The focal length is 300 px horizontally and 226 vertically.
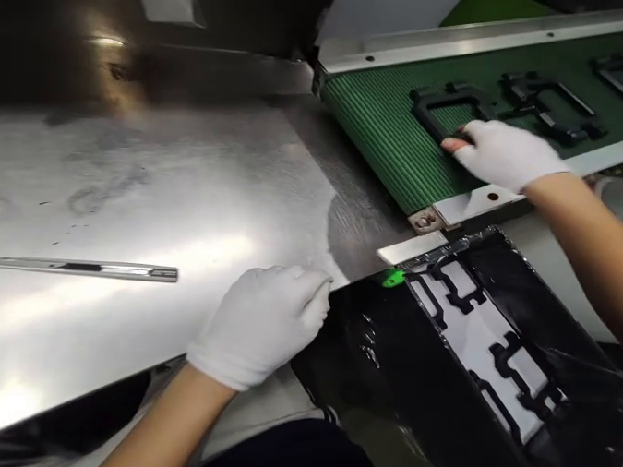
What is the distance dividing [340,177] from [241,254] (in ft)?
0.69

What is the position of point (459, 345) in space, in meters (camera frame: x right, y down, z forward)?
(0.347, 0.338, 0.742)

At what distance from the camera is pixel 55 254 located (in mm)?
313

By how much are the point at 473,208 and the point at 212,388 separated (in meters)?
0.36

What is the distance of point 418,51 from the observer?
0.43m

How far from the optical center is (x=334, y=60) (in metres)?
0.41

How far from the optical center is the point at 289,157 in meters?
0.44

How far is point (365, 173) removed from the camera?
47.4cm

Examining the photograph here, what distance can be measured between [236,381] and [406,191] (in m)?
0.32

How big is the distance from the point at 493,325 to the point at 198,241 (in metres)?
0.79

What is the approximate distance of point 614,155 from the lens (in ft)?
1.29

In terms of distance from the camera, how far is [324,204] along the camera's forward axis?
0.42 m

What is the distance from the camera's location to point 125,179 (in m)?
0.35

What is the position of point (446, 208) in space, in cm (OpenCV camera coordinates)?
(16.9, -4.1, 36.0)

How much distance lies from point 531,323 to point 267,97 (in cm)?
91.4

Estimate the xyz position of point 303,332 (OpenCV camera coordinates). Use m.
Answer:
(-0.005, 0.114, 0.295)

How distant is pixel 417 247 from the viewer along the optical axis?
0.44 m

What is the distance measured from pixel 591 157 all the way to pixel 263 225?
19.29 inches
